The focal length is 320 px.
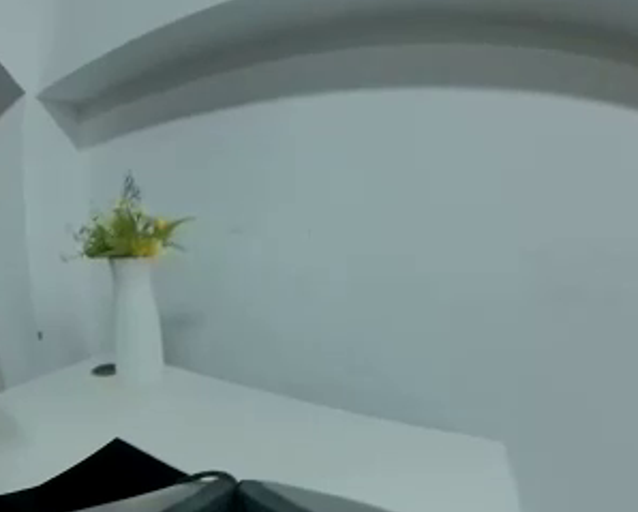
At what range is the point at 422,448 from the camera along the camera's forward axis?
39.5 cm

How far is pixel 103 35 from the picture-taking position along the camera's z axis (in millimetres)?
604

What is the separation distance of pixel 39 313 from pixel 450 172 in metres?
1.095

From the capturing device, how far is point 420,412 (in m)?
0.632

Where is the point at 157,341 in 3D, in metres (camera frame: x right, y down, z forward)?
(-0.277, 0.145, 0.497)

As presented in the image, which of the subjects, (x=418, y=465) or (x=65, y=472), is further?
(x=418, y=465)

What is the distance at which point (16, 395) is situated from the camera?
0.377 metres

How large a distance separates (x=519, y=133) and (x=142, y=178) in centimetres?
85.4

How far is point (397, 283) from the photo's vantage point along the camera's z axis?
63.6 centimetres

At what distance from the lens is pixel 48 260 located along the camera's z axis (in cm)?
74.6

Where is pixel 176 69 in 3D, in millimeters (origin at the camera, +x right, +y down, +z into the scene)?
(-336, -490, 737)

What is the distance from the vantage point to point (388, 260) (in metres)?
0.639

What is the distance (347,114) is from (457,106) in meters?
0.204

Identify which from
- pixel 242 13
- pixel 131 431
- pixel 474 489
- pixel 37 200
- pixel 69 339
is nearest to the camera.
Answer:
pixel 474 489

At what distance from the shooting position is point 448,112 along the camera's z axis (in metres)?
0.595

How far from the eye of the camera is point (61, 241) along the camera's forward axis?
787 mm

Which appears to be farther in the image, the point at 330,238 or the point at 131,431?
the point at 330,238

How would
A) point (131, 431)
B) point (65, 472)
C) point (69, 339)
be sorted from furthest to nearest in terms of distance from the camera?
point (69, 339) → point (131, 431) → point (65, 472)

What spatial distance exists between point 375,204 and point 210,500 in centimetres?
60.5

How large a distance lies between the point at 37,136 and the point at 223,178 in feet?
1.977

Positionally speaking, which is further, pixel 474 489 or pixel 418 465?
pixel 418 465

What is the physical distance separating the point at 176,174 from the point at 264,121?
259mm

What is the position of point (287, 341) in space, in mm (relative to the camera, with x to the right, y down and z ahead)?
(-66, 190, 704)
